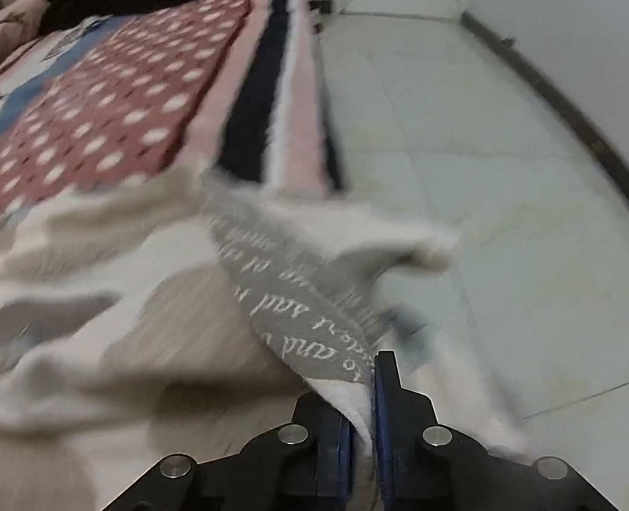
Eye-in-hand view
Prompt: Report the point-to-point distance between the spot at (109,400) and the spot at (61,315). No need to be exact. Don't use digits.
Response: seven centimetres

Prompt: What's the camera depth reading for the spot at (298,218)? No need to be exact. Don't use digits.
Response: nineteen centimetres

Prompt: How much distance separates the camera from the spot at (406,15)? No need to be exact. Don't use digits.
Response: two hundred ten centimetres

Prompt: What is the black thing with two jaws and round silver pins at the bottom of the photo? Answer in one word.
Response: Gripper

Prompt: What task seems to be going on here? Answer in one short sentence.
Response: A gripper is grasping and moving a piece of soft cloth, perhaps to fold or spread it.

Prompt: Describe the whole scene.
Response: A black gripper holds the edge of a soft beige, white and grey cloth that has writing on part of it. Behind it are a reddish fabric with white dots and some pink, white and dark striped fabric. To the right is a pale tiled floor running along a light wall with a dark strip at its base.

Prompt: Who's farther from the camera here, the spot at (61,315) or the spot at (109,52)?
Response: the spot at (109,52)

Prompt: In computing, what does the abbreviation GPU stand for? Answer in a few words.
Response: Graphics processing unit

